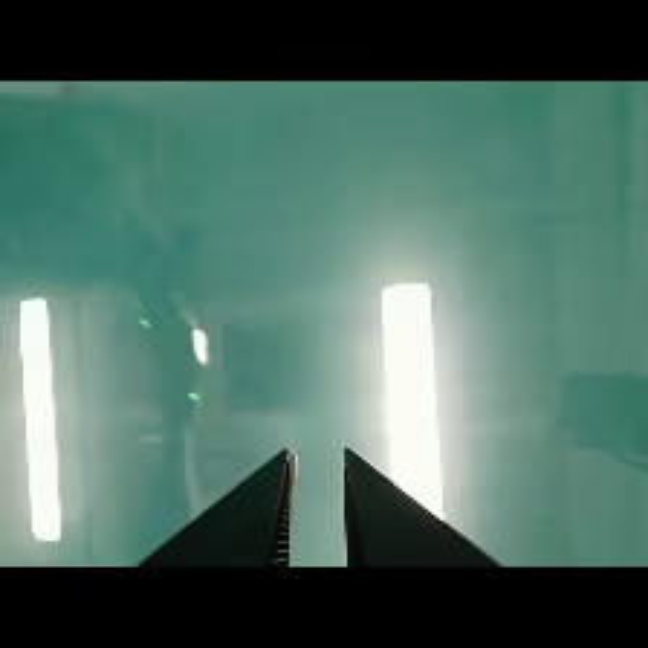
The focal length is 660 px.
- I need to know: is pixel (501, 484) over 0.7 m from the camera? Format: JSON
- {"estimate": false}
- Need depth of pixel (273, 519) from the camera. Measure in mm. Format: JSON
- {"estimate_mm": 128}
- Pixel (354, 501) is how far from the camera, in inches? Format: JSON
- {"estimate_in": 5.3}
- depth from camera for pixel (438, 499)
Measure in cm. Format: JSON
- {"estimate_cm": 33.3}
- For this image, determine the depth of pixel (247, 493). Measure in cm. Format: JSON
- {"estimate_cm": 13.5}
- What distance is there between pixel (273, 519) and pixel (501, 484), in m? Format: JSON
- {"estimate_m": 0.218}
